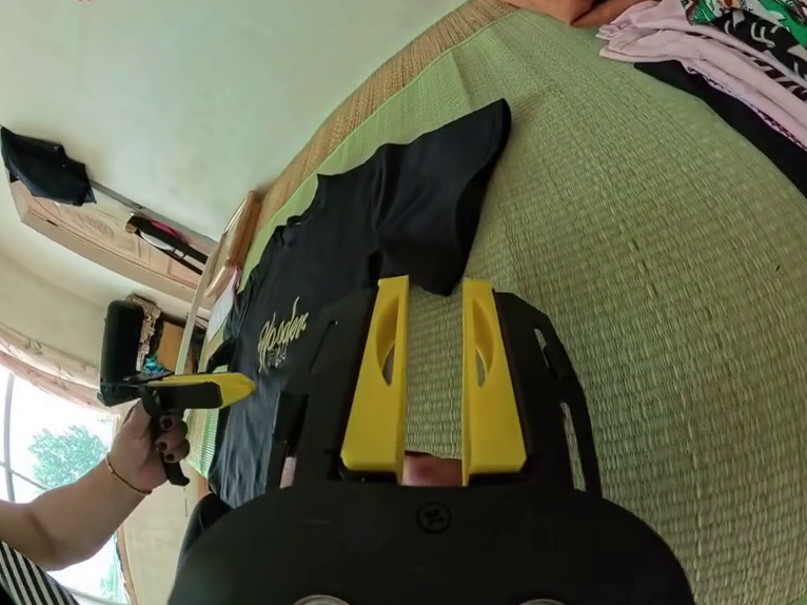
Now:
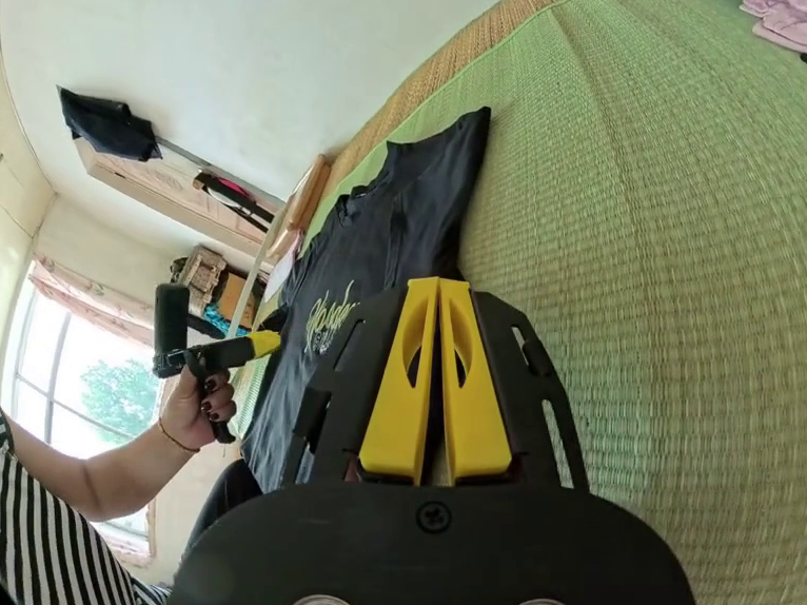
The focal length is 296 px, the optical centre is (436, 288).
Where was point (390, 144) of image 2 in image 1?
[319, 176]
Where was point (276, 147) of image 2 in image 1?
[207, 186]
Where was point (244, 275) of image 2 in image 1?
[181, 323]
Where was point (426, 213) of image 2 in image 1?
[357, 230]
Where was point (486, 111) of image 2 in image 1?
[397, 145]
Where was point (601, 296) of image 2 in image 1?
[484, 262]
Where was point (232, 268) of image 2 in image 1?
[167, 316]
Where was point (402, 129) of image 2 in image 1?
[329, 162]
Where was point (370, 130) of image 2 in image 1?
[298, 164]
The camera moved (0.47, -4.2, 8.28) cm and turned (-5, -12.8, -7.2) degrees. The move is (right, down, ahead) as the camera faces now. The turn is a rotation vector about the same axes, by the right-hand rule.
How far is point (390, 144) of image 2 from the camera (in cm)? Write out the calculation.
Same point in image 1: (319, 176)
Lens distortion: too large to triangulate
Estimated depth ≈ 52.3 cm
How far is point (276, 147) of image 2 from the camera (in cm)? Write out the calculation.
Same point in image 1: (207, 186)
Lens distortion: too large to triangulate
Estimated depth ≈ 117.2 cm
